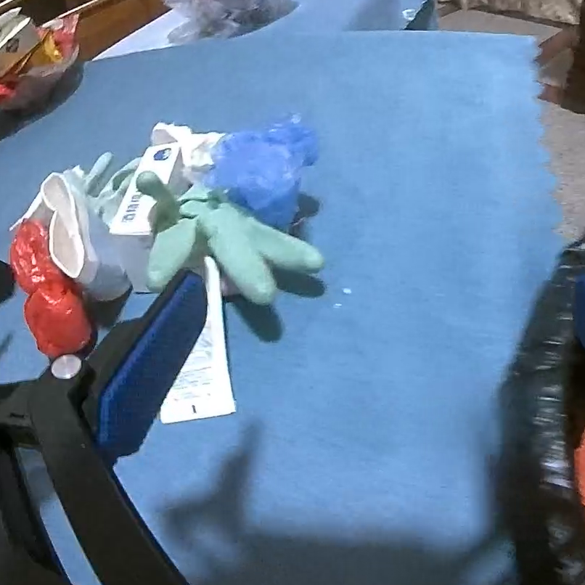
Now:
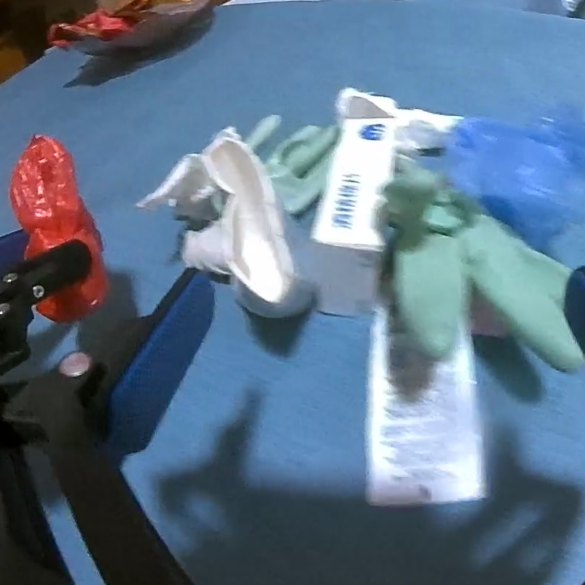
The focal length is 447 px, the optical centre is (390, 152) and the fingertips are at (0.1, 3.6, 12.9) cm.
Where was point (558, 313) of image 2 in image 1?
[261, 265]
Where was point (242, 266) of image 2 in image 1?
[60, 260]
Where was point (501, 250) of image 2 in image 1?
[230, 225]
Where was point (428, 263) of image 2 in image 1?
[170, 237]
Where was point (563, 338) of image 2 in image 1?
[257, 280]
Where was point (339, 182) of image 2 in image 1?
[132, 193]
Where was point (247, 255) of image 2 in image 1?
[64, 245]
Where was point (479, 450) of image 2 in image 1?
[225, 373]
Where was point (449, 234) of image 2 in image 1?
[192, 217]
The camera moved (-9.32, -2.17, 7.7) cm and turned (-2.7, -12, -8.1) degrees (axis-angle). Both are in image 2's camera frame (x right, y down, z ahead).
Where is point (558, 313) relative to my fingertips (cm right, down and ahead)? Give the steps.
Same point in image 1: (261, 265)
Lens distortion: too large to triangulate
Estimated depth ≈ 15.6 cm
Right of the camera ≈ 6.5 cm
Down from the camera ≈ 6.3 cm
Offset = (right, down, depth) - fingertips = (6.5, 6.3, 15.6) - (0.1, 3.6, 12.9) = (6.4, 2.7, 2.7) cm
Would closing now pinch that exact spot? no
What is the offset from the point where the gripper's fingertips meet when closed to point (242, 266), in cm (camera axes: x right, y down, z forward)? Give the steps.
Same point in image 1: (60, 260)
Lens distortion: too large to triangulate
Estimated depth ≈ 16.9 cm
Right of the camera ≈ -6.0 cm
Down from the camera ≈ 4.6 cm
Offset = (right, down, depth) - fingertips = (-6.0, 4.6, 16.9) - (0.1, 3.6, 12.9) = (-6.1, 1.0, 4.0) cm
Would closing now pinch that exact spot? no
